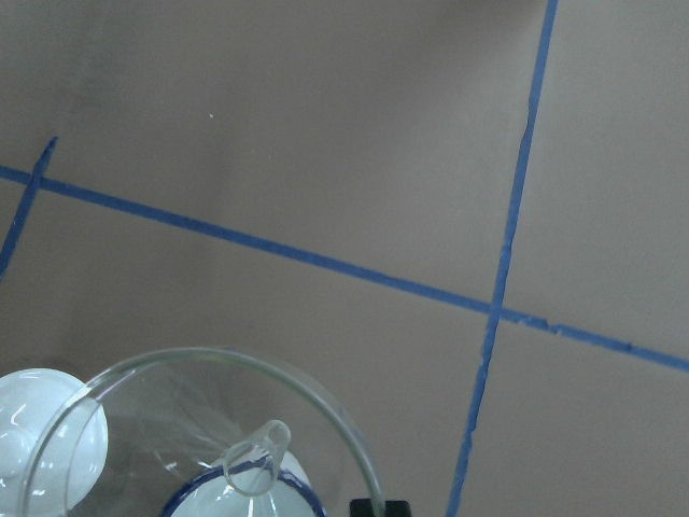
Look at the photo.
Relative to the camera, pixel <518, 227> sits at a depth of 44.1 cm.
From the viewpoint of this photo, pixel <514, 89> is 46.3 cm away.
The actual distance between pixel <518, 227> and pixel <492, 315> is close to 8.1 cm.
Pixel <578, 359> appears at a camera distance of 42.7 cm.
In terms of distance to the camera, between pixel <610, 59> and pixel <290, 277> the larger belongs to pixel <610, 59>.
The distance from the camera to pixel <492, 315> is 42.6 cm.
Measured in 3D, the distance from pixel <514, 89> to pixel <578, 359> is 24.8 cm.
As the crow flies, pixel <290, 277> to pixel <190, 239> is 8.7 cm.
